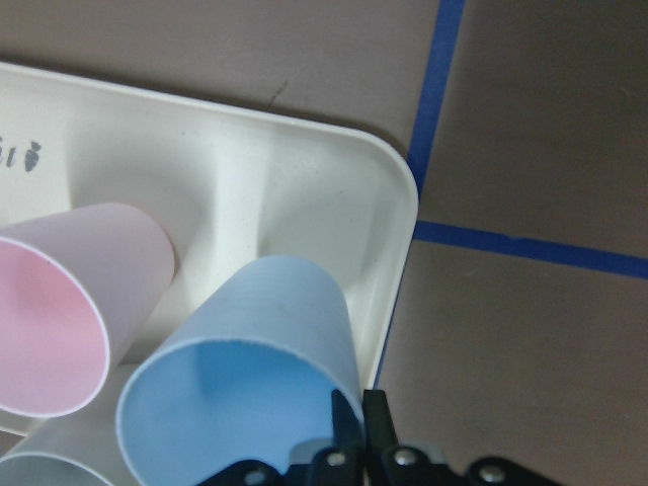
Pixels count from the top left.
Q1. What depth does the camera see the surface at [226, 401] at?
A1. 18.6 cm

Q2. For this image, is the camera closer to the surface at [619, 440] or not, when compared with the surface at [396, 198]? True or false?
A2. false

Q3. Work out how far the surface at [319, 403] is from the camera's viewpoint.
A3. 18.6 cm

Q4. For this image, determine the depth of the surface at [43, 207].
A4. 24.6 cm

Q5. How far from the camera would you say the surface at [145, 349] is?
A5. 27.0 cm

